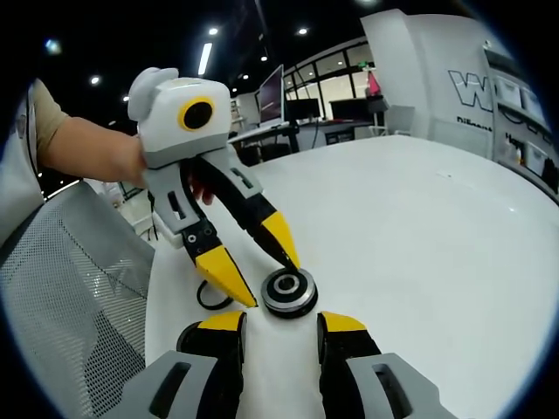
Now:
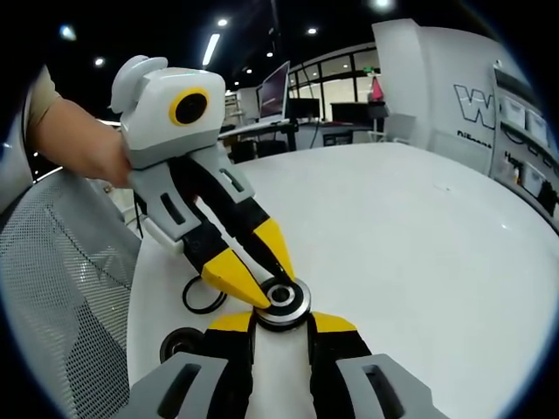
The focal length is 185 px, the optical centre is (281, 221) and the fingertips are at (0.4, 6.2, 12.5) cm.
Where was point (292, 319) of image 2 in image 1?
[297, 305]
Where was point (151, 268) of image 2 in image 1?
[166, 271]
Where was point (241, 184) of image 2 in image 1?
[250, 181]
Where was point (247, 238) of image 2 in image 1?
[256, 230]
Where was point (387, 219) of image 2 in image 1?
[389, 209]
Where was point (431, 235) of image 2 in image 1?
[434, 221]
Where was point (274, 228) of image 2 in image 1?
[281, 220]
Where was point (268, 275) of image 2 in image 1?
[278, 265]
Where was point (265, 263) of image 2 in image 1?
[273, 253]
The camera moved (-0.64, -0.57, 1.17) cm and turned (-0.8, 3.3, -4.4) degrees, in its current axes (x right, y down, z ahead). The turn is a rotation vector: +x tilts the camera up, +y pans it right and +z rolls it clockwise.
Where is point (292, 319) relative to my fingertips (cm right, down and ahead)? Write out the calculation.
Same point in image 1: (297, 305)
Lens distortion: too large to triangulate
Depth by eye ≈ 10.8 cm
Right of the camera ≈ 0.7 cm
Down from the camera ≈ 6.4 cm
Offset = (right, down, depth) − fingertips = (0.7, 6.4, 10.8) − (0.4, 6.2, 12.5) = (0.3, 0.2, -1.7) cm
Would the fingertips close on that exact spot? yes
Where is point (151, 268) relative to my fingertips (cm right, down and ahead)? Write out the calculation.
Same point in image 1: (166, 271)
Lens distortion: too large to triangulate
Depth by eye ≈ 17.7 cm
Right of the camera ≈ -15.7 cm
Down from the camera ≈ 5.7 cm
Offset = (right, down, depth) − fingertips = (-15.7, 5.7, 17.7) − (0.4, 6.2, 12.5) = (-16.1, -0.5, 5.2) cm
Would the fingertips close on that exact spot? no
